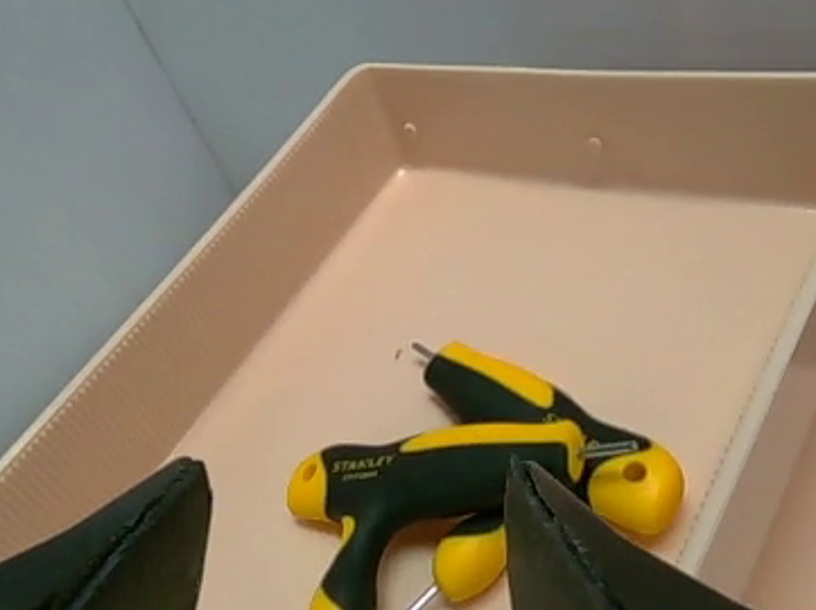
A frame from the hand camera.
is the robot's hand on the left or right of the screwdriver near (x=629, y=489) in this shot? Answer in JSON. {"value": "left"}
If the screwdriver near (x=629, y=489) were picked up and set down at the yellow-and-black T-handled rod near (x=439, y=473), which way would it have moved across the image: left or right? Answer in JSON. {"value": "left"}
